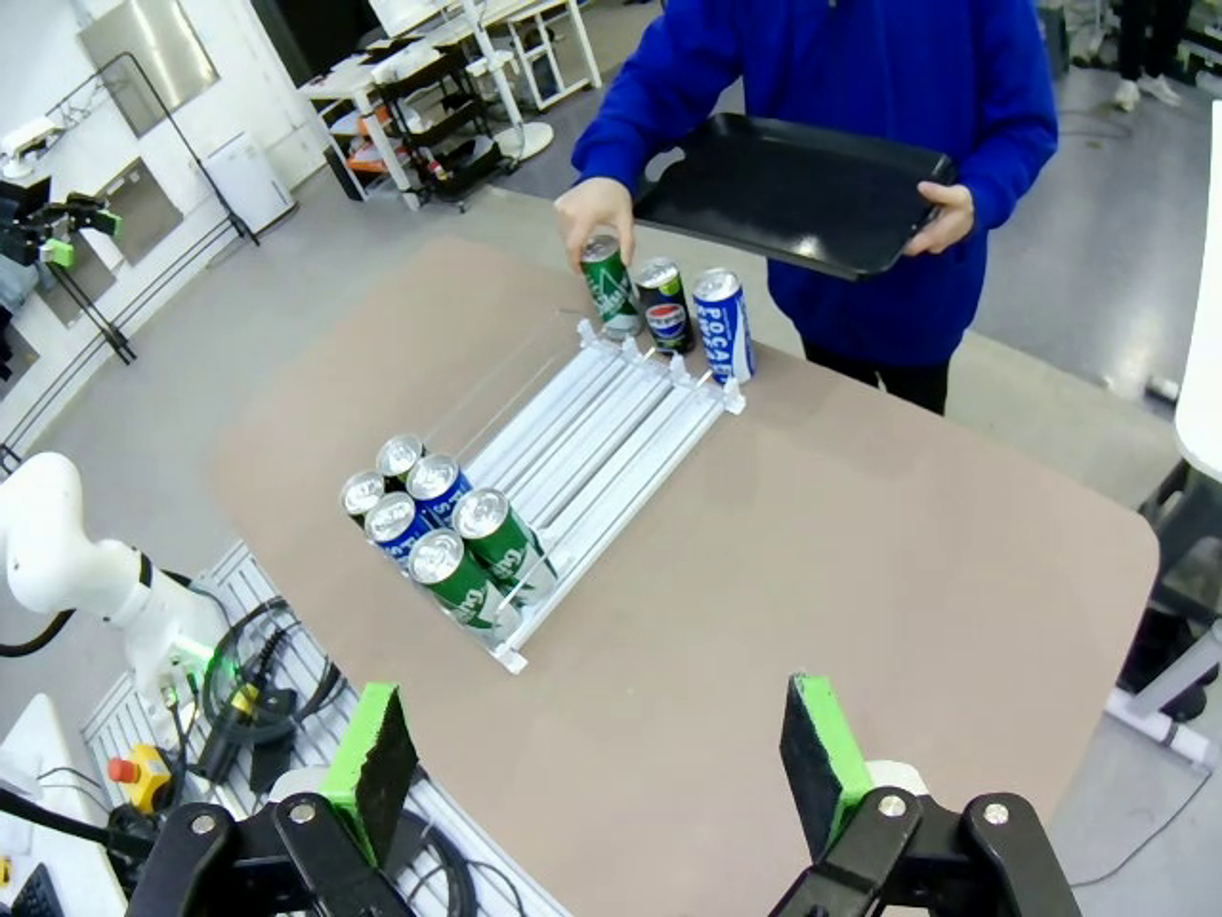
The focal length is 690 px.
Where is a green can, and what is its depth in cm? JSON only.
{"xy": [489, 526], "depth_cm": 56.8}
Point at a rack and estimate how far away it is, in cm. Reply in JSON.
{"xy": [592, 434], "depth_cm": 78.3}
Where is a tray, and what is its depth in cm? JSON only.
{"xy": [816, 199], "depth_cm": 75.4}
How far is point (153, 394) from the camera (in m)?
2.92
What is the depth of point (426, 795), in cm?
73.2
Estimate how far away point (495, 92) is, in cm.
330.8
